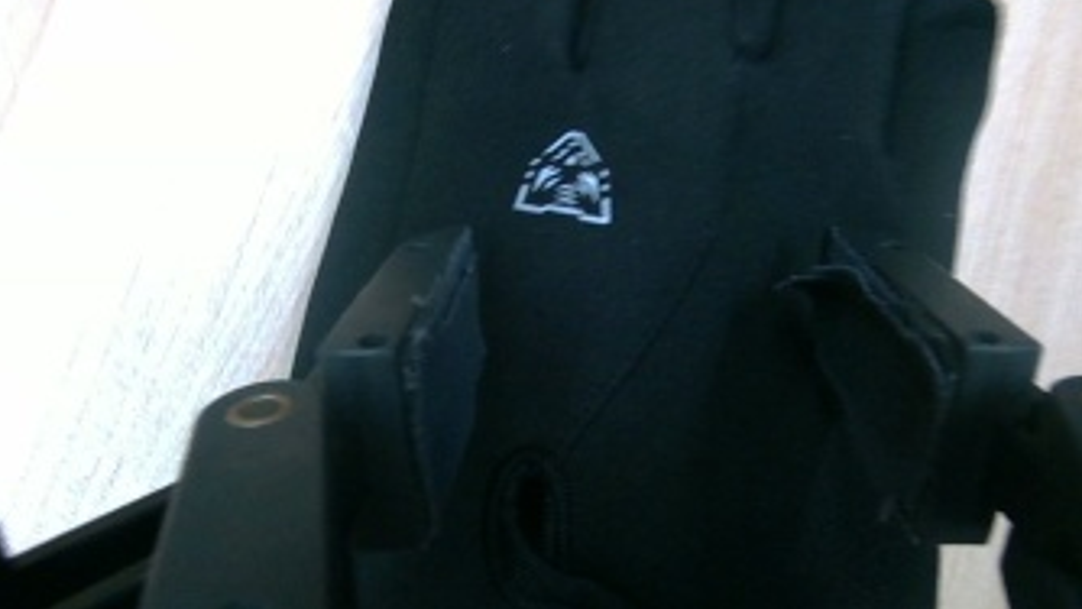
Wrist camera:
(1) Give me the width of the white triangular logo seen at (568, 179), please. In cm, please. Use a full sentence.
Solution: The real width of the white triangular logo seen at (568, 179) is roughly 1.2 centimeters.
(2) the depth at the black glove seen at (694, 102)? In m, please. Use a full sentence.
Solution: The distance between the lens and the black glove seen at (694, 102) is 0.108 meters.
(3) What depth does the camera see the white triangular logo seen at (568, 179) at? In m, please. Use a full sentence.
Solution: The distance from the camera to the white triangular logo seen at (568, 179) is 0.104 meters.
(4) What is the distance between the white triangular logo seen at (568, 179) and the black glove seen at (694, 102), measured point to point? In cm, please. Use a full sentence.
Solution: The estimated distance from the black glove seen at (694, 102) to the white triangular logo seen at (568, 179) is 2.3 centimeters.
